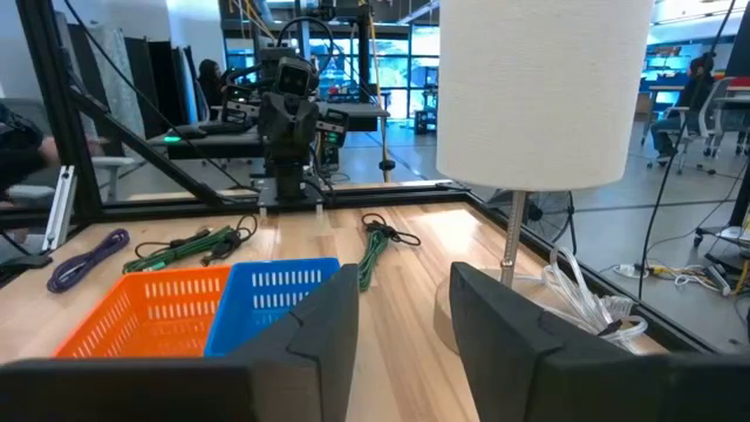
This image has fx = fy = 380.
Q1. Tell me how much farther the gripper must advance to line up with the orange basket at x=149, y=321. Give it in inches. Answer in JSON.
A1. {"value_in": 9.4}

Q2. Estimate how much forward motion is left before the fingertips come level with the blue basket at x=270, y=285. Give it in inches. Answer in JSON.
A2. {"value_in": 10.6}

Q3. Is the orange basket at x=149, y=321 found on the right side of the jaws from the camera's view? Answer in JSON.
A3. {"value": false}

